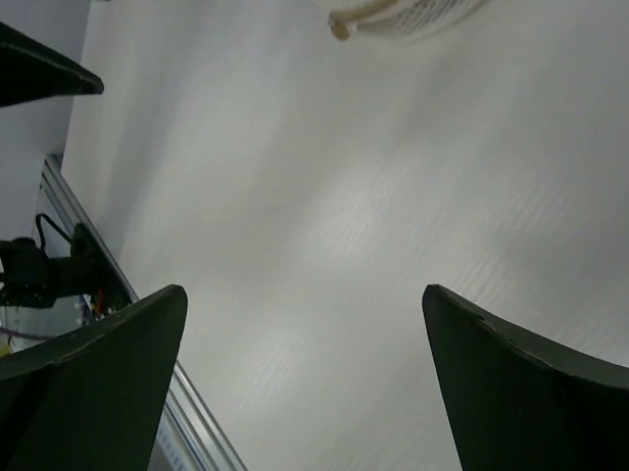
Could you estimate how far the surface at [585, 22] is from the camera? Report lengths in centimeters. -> Around 21.5 cm.
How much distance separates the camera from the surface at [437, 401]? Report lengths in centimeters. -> It's roughly 28.3 cm from the lens.
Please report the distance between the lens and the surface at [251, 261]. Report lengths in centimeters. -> That's 40.3 cm.
